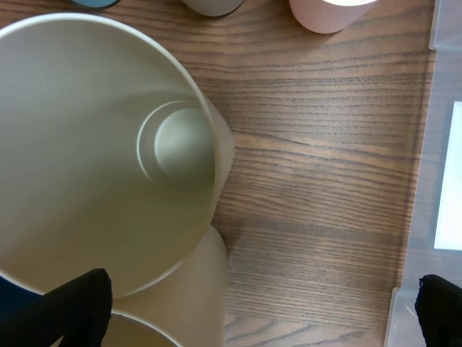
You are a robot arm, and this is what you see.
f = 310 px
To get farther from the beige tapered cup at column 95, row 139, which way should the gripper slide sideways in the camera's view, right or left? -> right
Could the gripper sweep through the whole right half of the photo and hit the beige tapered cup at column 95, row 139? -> no
